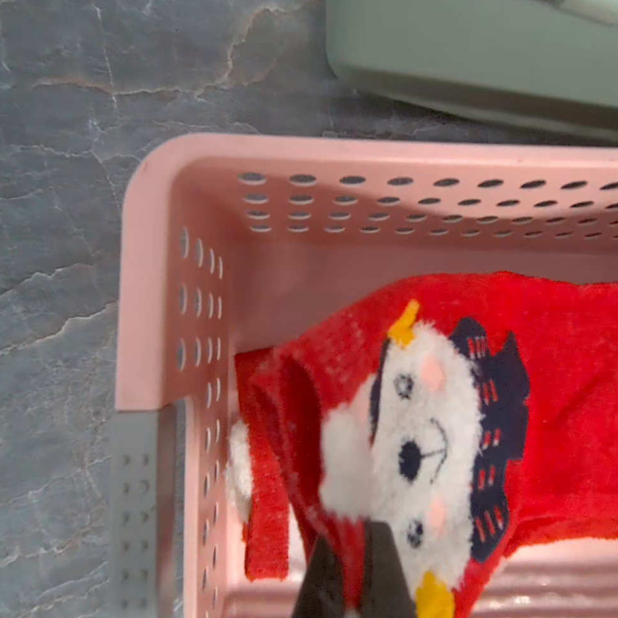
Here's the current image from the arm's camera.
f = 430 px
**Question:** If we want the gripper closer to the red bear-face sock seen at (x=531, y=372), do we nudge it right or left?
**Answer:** Right

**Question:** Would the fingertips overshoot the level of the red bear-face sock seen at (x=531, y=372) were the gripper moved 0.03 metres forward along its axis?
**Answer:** No

